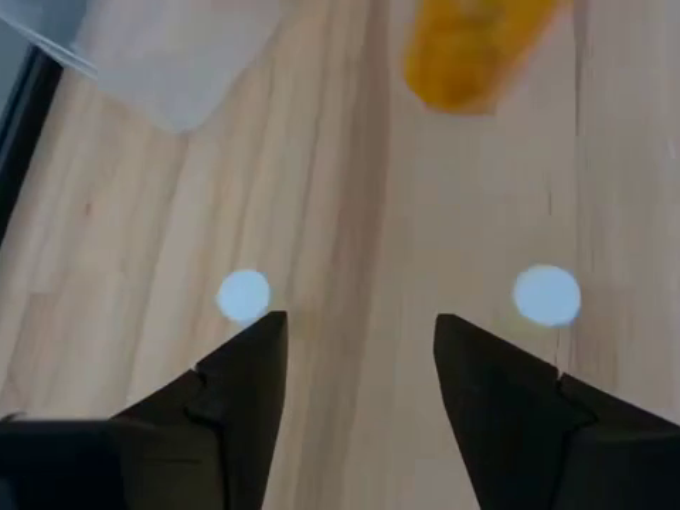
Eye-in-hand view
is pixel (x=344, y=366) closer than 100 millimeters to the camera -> no
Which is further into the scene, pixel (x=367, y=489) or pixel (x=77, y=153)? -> pixel (x=77, y=153)
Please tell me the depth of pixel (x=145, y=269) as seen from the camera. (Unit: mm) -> about 304 millimeters
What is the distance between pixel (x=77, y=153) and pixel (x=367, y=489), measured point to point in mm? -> about 314 millimeters
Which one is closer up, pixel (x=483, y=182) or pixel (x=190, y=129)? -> pixel (x=483, y=182)
